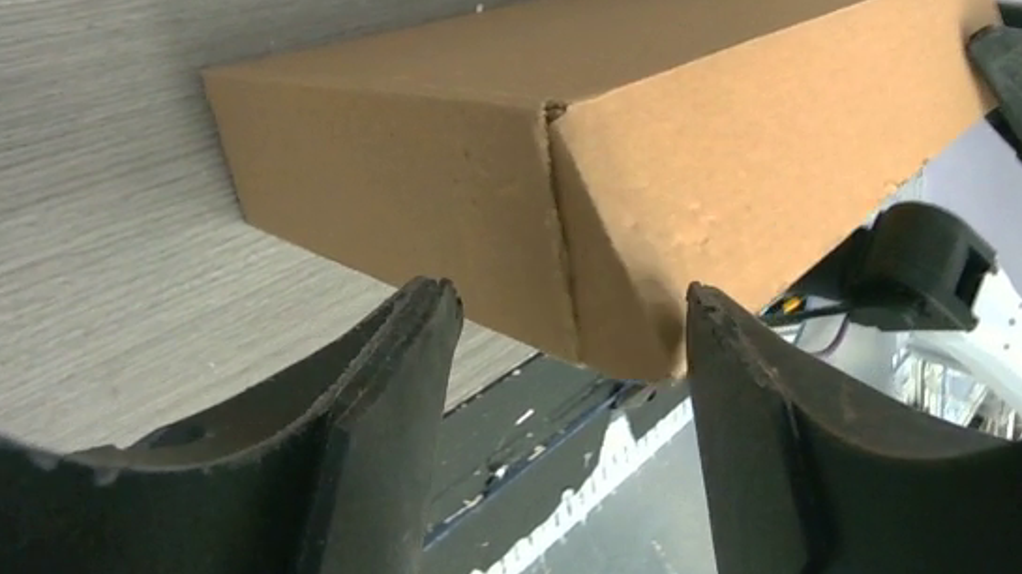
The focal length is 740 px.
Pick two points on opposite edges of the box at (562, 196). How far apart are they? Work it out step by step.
True size ≈ 25.8 cm
Edges: (311, 250), (985, 107)
Size in pixels = √((985 - 311)² + (250 - 107)²) = 689 px
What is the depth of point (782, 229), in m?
0.190
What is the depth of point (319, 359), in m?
0.099
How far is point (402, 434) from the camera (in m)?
0.102
